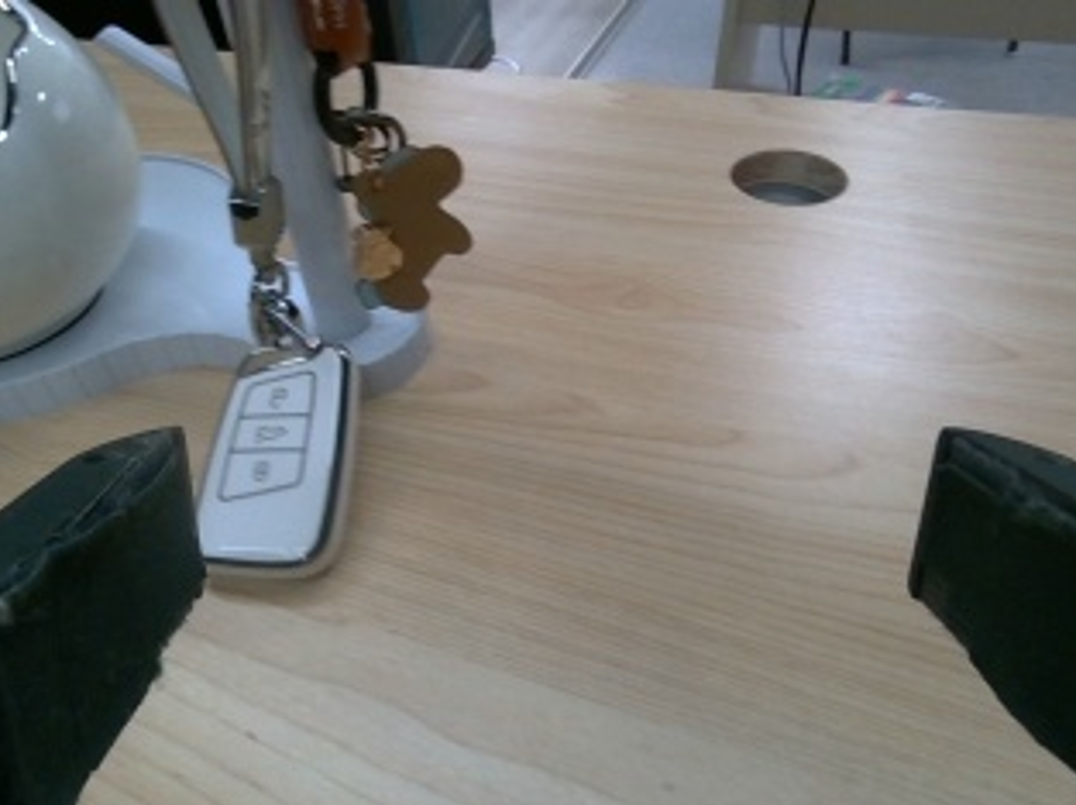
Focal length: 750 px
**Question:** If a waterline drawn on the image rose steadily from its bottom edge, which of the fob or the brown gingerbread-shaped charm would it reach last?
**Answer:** The brown gingerbread-shaped charm.

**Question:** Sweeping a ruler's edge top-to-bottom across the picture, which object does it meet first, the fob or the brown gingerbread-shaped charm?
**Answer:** The brown gingerbread-shaped charm.

